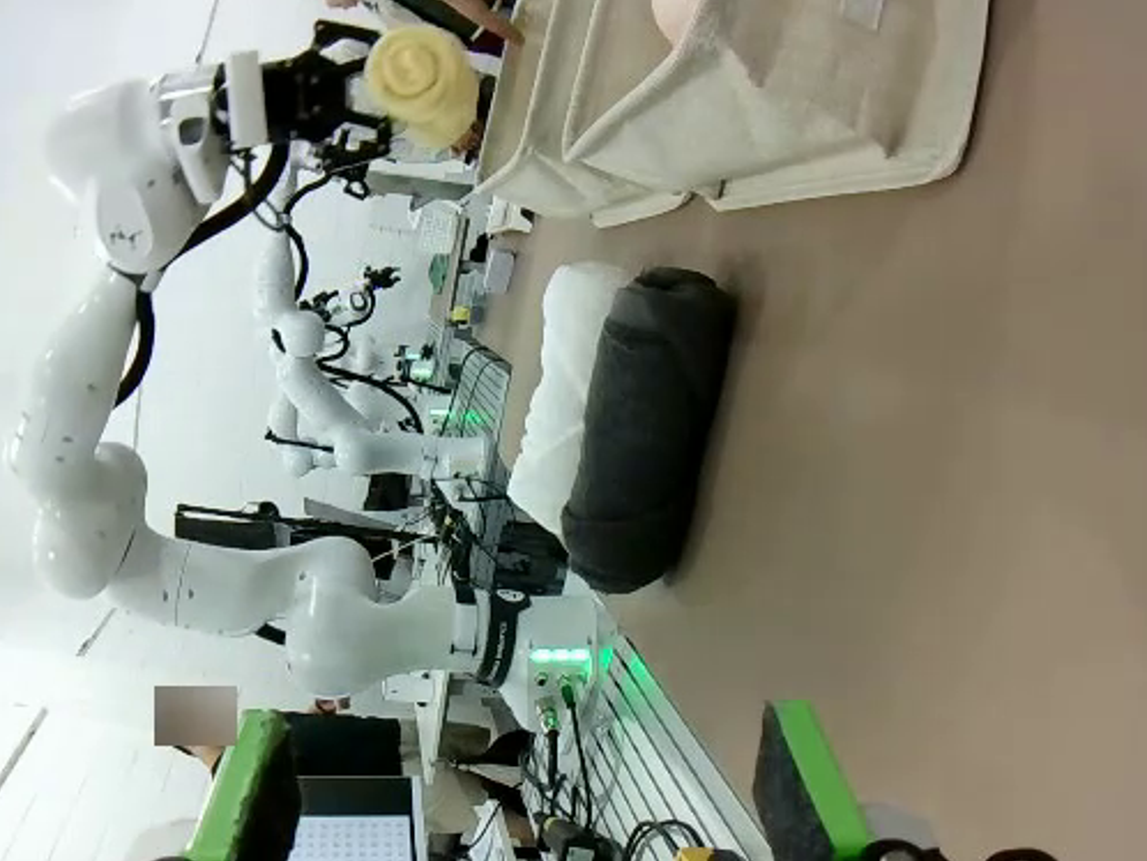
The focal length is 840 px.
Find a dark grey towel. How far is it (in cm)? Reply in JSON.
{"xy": [669, 325], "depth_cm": 48.6}
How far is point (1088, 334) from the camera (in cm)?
23.8
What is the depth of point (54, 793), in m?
2.913
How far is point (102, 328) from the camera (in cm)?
69.2
